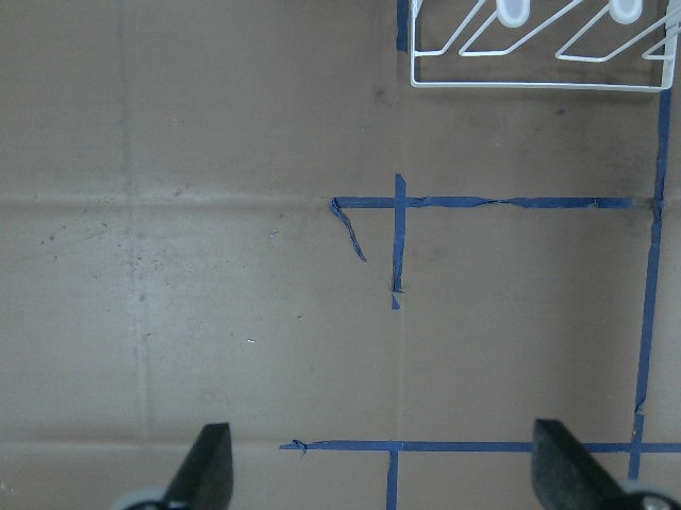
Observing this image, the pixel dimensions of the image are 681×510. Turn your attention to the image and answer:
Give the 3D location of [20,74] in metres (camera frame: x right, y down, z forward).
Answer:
(-0.294, -0.165, 0.448)

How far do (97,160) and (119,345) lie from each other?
0.18 meters

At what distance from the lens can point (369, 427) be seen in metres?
0.49

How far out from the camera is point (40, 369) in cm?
48.6

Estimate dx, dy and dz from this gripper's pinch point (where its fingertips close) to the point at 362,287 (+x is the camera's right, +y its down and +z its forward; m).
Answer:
(0.007, -0.027, 0.310)

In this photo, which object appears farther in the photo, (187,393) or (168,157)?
(187,393)

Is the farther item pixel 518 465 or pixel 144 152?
pixel 518 465

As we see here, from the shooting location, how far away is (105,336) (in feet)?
1.57

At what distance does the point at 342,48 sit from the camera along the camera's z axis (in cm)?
44.2

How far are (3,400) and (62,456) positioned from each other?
81 millimetres

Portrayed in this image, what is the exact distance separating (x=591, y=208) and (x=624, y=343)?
13.5 centimetres

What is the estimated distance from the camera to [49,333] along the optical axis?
480 mm

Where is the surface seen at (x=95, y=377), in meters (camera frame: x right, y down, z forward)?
(-0.243, 0.121, 0.486)

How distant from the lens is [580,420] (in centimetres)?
48.4

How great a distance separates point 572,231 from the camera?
0.46m

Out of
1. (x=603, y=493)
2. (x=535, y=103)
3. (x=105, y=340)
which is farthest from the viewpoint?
(x=105, y=340)

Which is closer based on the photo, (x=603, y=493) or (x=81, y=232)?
(x=603, y=493)

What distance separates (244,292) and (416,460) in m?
0.24

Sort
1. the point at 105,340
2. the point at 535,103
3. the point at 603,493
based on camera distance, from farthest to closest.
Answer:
the point at 105,340 → the point at 535,103 → the point at 603,493

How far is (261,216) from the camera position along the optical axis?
462mm

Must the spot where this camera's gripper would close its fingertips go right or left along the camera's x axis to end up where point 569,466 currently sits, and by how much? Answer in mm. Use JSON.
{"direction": "right", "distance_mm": 44}

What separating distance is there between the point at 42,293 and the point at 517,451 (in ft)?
1.60

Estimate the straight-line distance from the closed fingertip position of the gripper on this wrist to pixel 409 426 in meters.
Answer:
0.35

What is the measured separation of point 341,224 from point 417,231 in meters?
0.07

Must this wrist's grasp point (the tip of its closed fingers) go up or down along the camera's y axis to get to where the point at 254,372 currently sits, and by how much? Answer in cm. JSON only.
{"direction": "down", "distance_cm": 5.7}

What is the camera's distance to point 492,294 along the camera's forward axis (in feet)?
1.54

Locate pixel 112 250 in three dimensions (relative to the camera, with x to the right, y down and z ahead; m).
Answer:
(-0.218, -0.005, 0.469)
